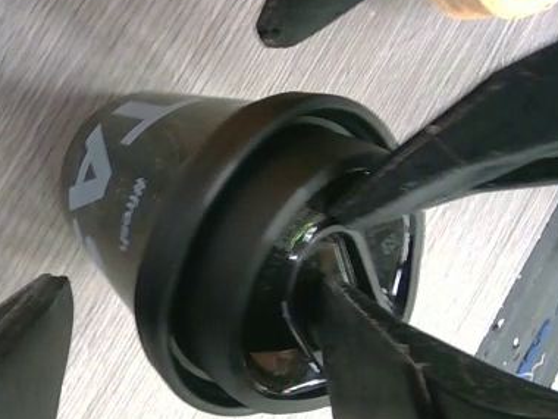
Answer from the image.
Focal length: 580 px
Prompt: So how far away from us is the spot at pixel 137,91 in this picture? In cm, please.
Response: Its depth is about 21.2 centimeters.

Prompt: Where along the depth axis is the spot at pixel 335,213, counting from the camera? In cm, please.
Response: The depth is 13.2 centimeters.

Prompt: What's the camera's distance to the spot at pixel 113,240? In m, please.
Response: Approximately 0.153 meters.

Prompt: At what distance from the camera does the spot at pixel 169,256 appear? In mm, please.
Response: That's 123 millimeters.

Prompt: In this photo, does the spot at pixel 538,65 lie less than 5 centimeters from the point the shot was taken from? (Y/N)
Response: N

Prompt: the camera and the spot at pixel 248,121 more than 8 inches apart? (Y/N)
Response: N

